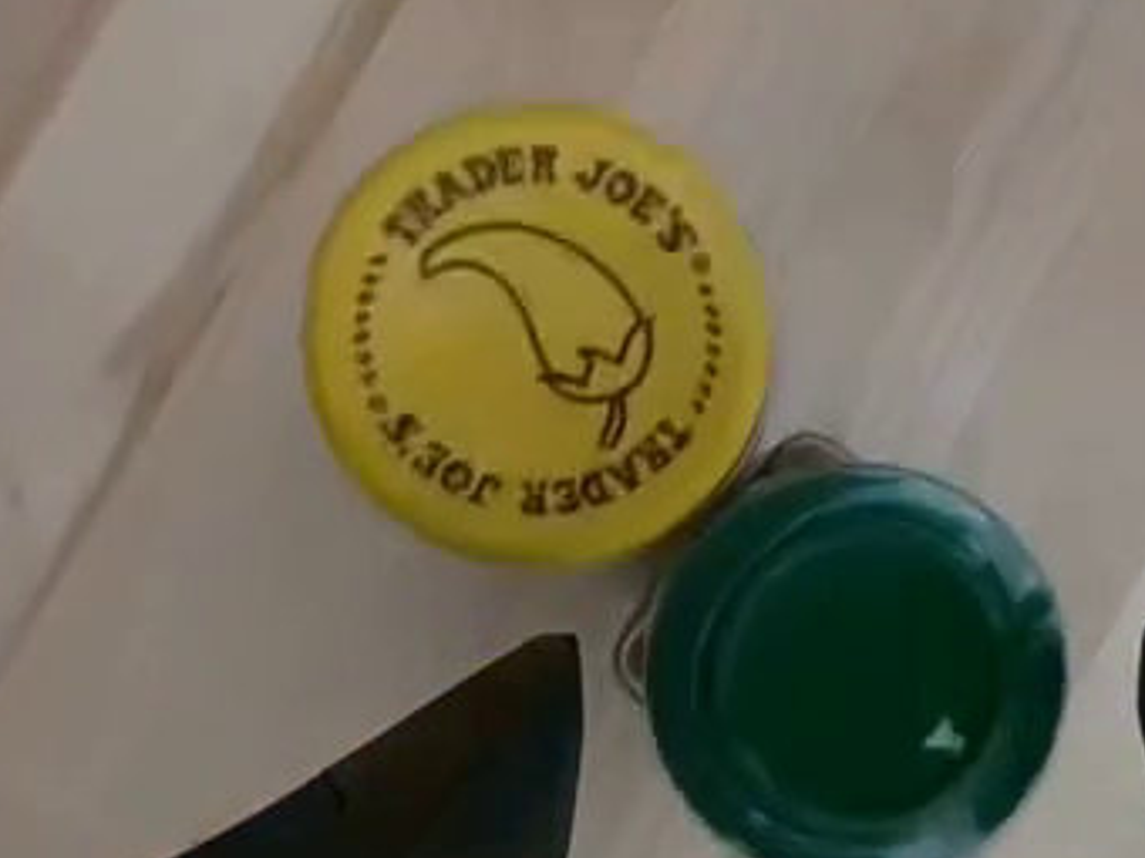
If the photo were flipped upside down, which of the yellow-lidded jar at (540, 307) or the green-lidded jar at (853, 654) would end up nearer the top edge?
the green-lidded jar
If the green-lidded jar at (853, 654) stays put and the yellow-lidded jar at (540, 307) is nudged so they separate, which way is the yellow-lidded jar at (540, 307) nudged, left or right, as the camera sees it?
left
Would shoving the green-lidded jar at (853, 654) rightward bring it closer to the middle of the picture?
no
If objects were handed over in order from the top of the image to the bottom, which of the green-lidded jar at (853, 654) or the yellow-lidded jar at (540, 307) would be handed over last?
the green-lidded jar
